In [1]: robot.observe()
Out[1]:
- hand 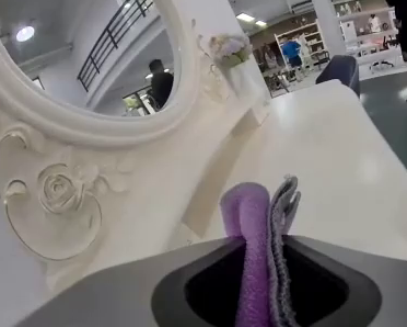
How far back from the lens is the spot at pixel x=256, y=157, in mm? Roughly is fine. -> about 364mm
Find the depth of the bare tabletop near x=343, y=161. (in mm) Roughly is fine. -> about 196mm
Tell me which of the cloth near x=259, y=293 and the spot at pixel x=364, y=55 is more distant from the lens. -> the spot at pixel x=364, y=55
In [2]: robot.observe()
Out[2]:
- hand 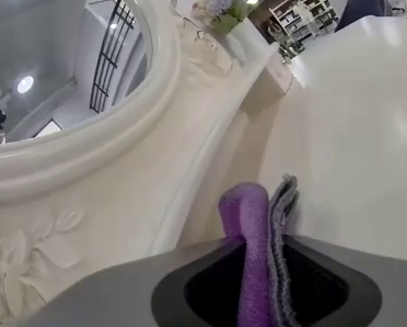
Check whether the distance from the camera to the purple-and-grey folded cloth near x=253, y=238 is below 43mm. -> no
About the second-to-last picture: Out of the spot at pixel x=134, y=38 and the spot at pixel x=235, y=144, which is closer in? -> the spot at pixel x=235, y=144
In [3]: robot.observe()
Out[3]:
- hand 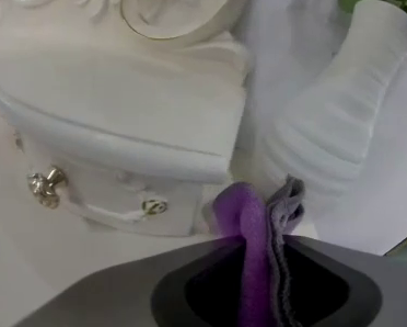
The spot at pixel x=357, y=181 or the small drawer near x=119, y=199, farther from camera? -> the spot at pixel x=357, y=181
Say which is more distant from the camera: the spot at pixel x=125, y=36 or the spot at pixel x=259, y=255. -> the spot at pixel x=125, y=36
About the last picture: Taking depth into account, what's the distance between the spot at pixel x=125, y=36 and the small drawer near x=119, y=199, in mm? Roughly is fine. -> about 164mm
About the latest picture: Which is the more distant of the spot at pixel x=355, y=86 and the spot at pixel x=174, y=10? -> the spot at pixel x=174, y=10
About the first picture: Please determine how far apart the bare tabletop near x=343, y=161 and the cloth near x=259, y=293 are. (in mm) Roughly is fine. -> about 237mm
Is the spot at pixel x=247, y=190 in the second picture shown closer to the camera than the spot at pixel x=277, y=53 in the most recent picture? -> yes
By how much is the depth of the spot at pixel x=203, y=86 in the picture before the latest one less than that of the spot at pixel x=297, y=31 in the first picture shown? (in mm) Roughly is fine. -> 2935mm
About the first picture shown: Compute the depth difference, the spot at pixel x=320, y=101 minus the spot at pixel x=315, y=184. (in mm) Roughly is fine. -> about 193mm
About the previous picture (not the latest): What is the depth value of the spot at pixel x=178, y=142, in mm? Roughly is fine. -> about 250mm
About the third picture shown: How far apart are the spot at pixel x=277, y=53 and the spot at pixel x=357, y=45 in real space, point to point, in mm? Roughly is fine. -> about 95mm
